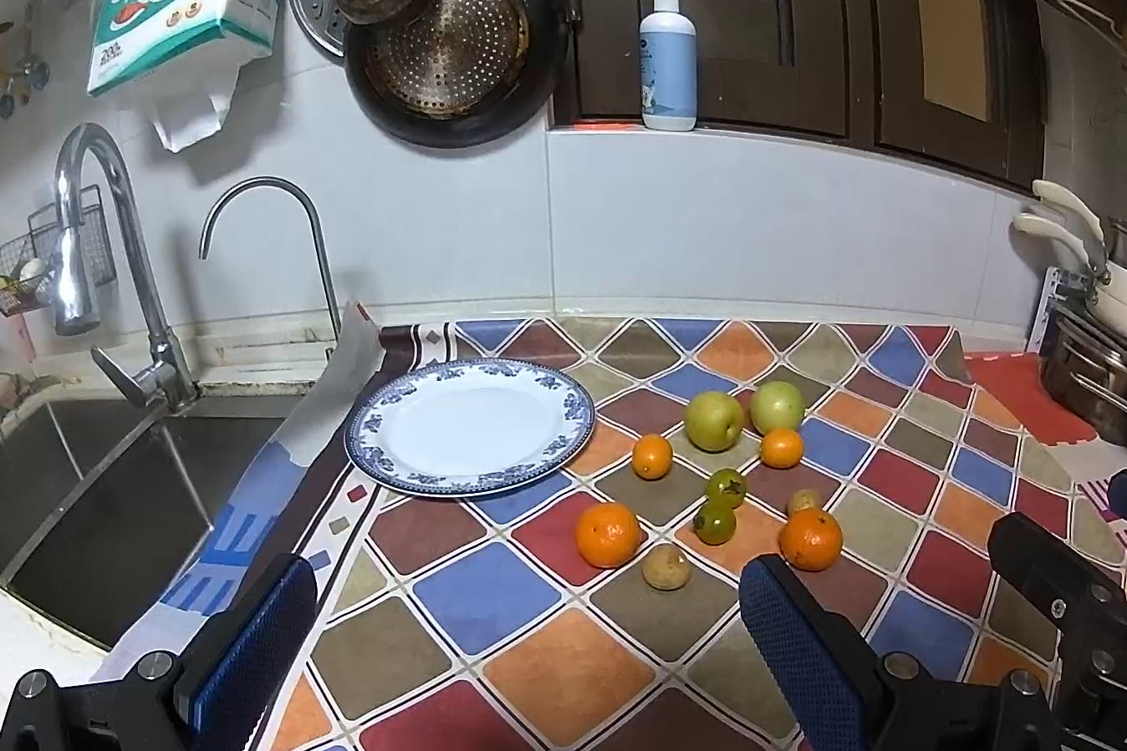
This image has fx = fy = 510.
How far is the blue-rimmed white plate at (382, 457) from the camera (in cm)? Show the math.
True size ≈ 21.7 cm
Opposite edges: (346, 433), (594, 423)
Size in the image = sqrt((594 - 346)^2 + (433 - 423)^2) = 248 px
Depth = focal length * true size / size in the image = 510 * 21.7 / 248 = 44.6 cm
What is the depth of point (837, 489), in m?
0.349
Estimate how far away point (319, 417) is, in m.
0.465
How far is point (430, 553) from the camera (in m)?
0.328
